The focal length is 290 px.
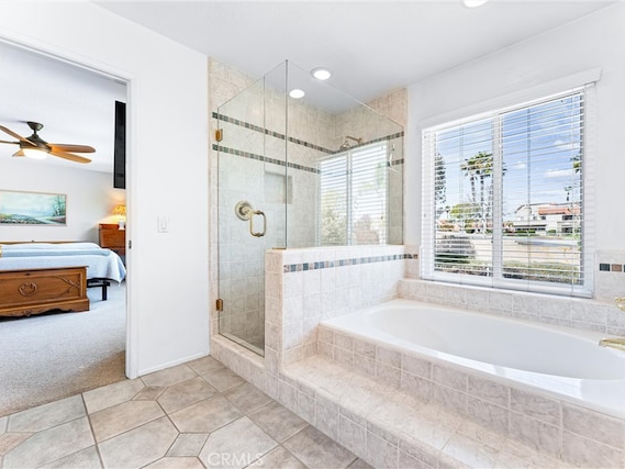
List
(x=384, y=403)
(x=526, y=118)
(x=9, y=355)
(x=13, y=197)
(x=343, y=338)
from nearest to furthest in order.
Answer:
(x=384, y=403), (x=343, y=338), (x=526, y=118), (x=9, y=355), (x=13, y=197)

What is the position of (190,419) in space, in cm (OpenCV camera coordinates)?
(-67, 101, 163)

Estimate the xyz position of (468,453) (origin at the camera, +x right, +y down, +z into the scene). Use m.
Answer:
(0.59, 0.82, 1.09)

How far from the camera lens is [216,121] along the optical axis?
252cm

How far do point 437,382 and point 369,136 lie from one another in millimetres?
2123

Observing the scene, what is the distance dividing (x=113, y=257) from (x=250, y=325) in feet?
12.1

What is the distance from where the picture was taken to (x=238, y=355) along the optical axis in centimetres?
216

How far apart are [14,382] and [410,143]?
3.57 meters

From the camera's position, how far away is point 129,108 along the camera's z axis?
2097 mm

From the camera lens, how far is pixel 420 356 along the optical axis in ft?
4.74

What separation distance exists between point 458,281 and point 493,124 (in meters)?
1.29

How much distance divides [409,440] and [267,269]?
3.82 feet

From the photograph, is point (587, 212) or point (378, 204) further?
point (378, 204)

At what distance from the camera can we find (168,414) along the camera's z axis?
1.67 meters

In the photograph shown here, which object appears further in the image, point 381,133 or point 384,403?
point 381,133

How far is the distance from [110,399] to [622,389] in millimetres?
2557

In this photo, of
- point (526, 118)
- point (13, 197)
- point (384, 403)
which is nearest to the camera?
point (384, 403)

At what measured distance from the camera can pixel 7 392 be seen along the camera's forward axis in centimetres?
191

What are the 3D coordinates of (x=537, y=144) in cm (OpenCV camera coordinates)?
(161, -64, 206)

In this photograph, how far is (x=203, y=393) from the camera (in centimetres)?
189

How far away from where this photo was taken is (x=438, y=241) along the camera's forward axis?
8.54ft

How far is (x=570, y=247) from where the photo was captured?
1943mm

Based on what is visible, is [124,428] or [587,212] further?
[587,212]
